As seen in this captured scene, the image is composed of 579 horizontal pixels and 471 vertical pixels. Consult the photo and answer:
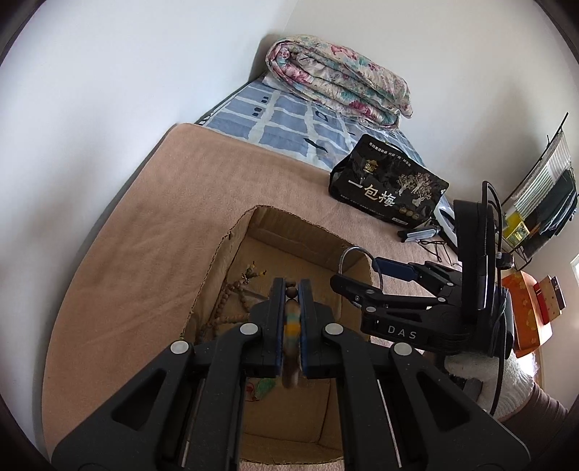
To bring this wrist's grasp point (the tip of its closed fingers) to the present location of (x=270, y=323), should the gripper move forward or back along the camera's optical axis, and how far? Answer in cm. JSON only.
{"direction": "back", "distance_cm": 5.0}

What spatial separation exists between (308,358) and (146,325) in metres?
0.20

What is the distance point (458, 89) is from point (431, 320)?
5.998ft

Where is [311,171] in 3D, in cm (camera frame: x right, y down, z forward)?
(4.5, -12.3, 47.0)

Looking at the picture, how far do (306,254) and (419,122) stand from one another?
5.312 ft

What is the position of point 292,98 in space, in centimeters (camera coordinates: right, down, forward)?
(0.7, -56.3, 85.2)

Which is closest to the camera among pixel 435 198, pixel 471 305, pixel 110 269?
pixel 471 305

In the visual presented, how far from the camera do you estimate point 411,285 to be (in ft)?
1.23

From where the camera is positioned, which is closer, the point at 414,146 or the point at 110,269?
the point at 110,269

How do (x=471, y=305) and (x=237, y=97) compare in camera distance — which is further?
(x=237, y=97)

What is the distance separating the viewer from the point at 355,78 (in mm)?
806

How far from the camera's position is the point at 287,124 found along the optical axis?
0.64 m

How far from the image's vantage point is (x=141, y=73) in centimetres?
19.9

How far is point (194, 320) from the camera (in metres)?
0.17

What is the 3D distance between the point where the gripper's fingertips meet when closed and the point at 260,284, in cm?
14.2

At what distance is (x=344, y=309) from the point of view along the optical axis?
0.28m

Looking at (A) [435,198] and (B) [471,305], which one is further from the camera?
(A) [435,198]

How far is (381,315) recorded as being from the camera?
13.2 cm

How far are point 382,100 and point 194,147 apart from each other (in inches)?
35.63

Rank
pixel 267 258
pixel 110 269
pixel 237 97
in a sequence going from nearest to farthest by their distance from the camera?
pixel 110 269 → pixel 267 258 → pixel 237 97

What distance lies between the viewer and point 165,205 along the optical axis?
0.28 meters

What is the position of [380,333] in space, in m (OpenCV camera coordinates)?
(0.062, 0.072, 0.132)

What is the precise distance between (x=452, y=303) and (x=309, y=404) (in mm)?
178

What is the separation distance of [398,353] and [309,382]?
7.56 inches

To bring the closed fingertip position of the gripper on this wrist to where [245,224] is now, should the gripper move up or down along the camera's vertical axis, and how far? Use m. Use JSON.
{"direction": "up", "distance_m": 0.039}

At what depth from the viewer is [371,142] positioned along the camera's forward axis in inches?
14.03

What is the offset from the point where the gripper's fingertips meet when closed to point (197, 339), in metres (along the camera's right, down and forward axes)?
(-0.087, 0.070, 0.049)
